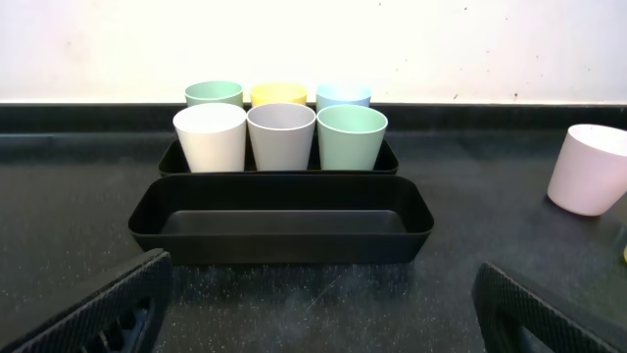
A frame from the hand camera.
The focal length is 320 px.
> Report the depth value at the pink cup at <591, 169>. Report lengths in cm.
33.9 cm.
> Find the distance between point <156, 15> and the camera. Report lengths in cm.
47.2 cm.
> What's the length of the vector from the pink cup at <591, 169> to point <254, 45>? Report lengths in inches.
18.5 in.
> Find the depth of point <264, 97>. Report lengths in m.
0.446 m.
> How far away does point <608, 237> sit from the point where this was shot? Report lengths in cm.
33.3 cm.
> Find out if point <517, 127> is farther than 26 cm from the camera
Yes.
